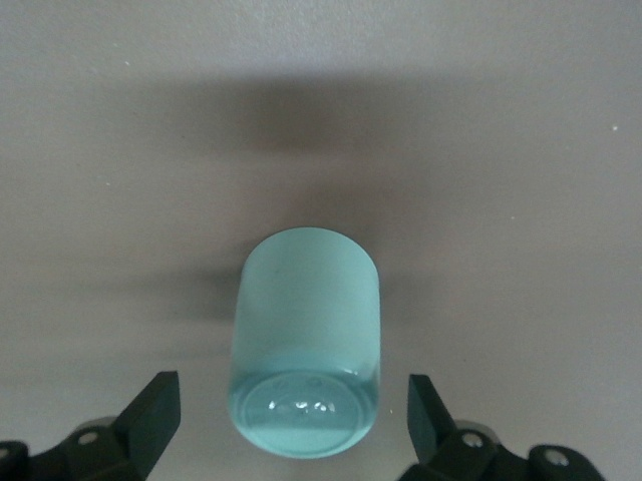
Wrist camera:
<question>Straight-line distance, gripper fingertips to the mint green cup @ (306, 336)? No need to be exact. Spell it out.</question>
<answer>Four centimetres</answer>
